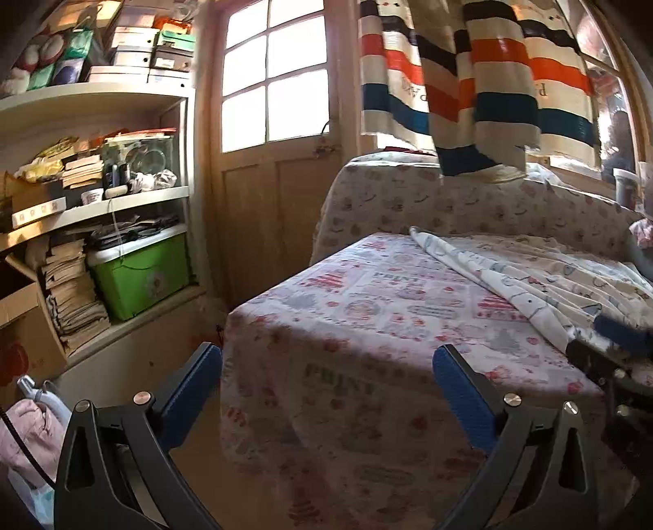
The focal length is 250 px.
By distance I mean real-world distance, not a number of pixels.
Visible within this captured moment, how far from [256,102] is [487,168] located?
2.939ft

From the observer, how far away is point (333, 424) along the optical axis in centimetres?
15.7

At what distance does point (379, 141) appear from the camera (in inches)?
27.28

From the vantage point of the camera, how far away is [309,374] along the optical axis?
169 mm

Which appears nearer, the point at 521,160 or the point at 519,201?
the point at 521,160

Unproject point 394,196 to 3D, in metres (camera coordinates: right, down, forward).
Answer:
(0.165, -0.183, 0.573)

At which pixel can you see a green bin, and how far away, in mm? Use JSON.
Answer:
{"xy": [139, 277], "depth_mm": 734}

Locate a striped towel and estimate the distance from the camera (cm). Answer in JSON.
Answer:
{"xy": [482, 90], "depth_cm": 31.6}

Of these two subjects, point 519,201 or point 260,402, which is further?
point 519,201

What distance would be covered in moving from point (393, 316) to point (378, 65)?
514mm

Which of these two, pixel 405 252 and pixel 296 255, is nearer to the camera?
pixel 405 252

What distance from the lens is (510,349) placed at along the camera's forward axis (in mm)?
138

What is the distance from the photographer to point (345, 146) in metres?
0.69

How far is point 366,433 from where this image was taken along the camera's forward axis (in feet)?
0.48

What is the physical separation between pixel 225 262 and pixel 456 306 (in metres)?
1.16

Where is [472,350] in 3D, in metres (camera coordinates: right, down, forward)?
(0.099, 0.053, 0.143)

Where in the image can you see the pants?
[531, 281]

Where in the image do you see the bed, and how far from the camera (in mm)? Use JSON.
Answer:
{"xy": [367, 310], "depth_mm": 206}

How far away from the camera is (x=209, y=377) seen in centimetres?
8.9

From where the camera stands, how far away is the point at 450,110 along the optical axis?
15.52 inches

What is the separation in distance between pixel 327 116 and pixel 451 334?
0.82 m
